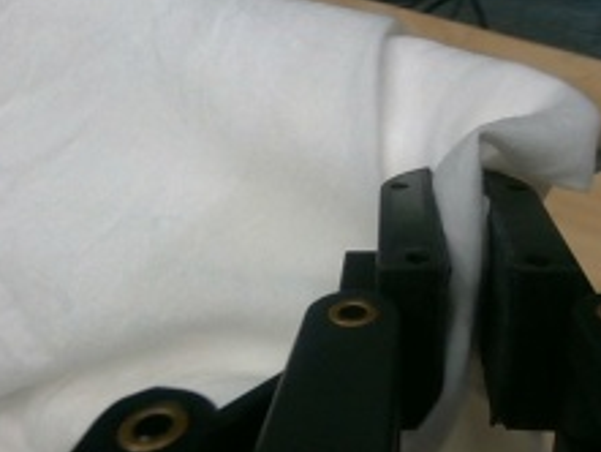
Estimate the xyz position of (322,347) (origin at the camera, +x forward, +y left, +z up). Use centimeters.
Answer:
(6.7, -0.3, -1.3)

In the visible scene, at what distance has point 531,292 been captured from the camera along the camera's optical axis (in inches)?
2.86

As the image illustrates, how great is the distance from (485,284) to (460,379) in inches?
0.55

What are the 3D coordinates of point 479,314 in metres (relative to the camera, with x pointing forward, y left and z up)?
(0.084, -0.026, -0.013)

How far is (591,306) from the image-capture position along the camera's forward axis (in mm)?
69

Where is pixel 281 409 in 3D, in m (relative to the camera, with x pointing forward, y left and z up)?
(0.059, 0.002, -0.018)

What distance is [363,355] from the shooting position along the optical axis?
2.56 inches

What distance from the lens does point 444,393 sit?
8.0 cm

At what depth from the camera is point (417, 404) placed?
0.257 feet

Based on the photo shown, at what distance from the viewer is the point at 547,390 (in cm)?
7.5

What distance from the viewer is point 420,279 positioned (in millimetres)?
75

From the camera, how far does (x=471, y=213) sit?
0.087 m

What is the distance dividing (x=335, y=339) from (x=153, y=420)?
2.0 cm

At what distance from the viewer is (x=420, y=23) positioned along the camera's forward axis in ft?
1.397
